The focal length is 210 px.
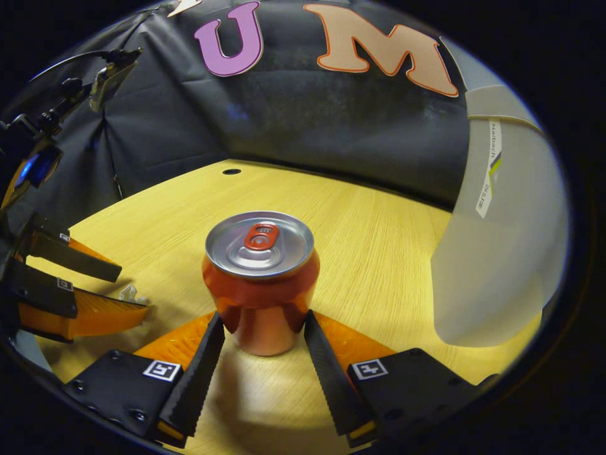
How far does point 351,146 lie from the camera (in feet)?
1.53

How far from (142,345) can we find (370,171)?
0.58 meters

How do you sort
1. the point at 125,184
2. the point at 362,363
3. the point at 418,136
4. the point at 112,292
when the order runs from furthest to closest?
the point at 125,184 → the point at 418,136 → the point at 112,292 → the point at 362,363

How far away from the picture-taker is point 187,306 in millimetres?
165

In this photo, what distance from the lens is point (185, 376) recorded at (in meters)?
0.05

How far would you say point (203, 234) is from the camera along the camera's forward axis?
0.27 meters

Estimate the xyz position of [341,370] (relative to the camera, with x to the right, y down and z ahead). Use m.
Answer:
(0.023, 0.076, 0.072)

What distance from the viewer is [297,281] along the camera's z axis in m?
0.09

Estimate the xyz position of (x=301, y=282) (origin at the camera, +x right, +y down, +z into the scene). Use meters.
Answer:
(0.000, 0.029, 0.092)

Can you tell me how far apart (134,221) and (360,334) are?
0.40m

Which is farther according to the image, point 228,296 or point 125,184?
point 125,184

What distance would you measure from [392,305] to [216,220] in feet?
0.94

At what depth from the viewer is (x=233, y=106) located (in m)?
0.45

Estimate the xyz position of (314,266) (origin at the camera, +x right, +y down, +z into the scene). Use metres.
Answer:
(0.006, 0.022, 0.100)

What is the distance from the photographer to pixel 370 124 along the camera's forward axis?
1.347 ft

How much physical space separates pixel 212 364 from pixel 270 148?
1.868 feet

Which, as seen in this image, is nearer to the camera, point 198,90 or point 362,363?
point 362,363

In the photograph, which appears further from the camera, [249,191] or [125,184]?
[125,184]

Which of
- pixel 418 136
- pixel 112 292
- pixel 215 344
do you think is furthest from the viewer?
pixel 418 136

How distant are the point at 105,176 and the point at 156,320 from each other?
0.68 metres

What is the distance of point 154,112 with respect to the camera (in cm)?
37.3

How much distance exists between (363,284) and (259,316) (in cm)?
16.6

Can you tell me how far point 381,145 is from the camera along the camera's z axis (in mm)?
434
